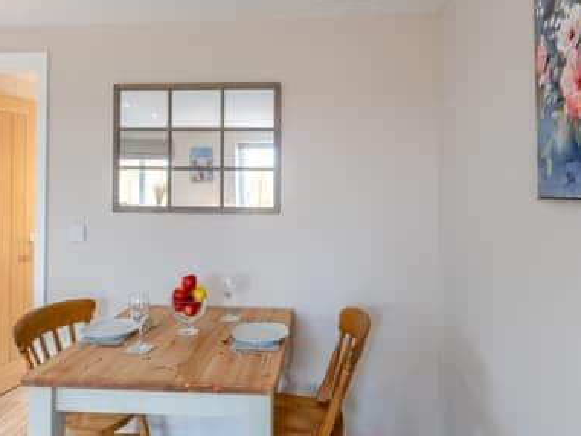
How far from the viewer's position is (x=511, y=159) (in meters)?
1.48

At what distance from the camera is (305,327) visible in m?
2.46

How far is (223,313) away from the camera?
93.5 inches

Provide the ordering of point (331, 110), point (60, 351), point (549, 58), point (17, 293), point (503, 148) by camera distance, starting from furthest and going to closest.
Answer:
1. point (17, 293)
2. point (331, 110)
3. point (60, 351)
4. point (503, 148)
5. point (549, 58)

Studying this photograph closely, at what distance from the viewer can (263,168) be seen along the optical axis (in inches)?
95.9

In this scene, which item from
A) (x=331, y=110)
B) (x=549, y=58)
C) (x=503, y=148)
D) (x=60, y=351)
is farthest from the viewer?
(x=331, y=110)

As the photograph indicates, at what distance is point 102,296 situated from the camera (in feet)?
8.27

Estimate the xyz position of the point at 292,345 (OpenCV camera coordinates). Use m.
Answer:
(0.01, 0.67, 2.46)

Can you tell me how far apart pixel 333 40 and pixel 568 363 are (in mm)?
1841

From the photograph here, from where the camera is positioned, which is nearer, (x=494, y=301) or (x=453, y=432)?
(x=494, y=301)

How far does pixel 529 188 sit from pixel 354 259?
117 centimetres

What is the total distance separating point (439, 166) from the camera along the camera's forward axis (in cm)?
234

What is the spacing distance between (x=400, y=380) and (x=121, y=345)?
4.70 feet

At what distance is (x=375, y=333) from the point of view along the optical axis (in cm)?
244

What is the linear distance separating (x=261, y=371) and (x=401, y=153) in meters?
1.35

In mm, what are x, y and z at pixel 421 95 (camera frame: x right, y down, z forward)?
(696, -659, 2359)

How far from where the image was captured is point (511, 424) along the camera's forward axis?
5.06 feet

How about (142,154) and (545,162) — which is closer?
(545,162)

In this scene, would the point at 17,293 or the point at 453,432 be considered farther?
the point at 17,293

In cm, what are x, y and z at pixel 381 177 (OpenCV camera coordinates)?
(49, -22, 240)

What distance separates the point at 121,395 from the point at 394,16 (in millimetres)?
2159

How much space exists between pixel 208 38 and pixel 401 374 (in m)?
2.09

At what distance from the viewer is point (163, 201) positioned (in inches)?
97.7
